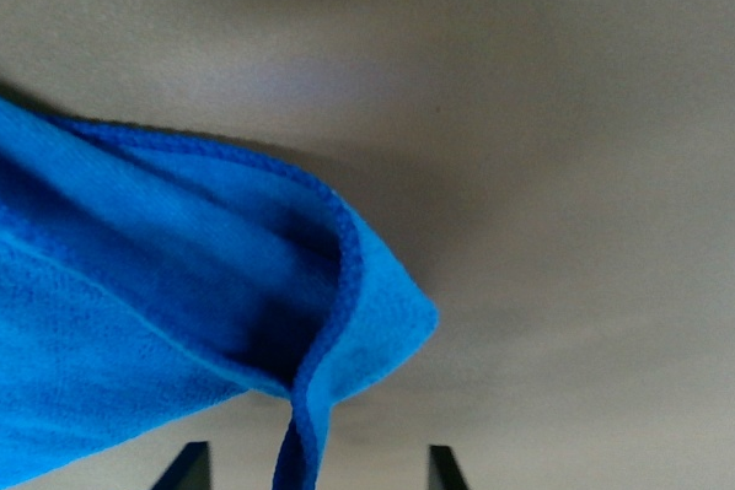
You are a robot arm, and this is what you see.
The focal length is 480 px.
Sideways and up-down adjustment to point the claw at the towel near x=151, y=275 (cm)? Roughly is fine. Adjust 5 centimeters to the left and 7 centimeters up.
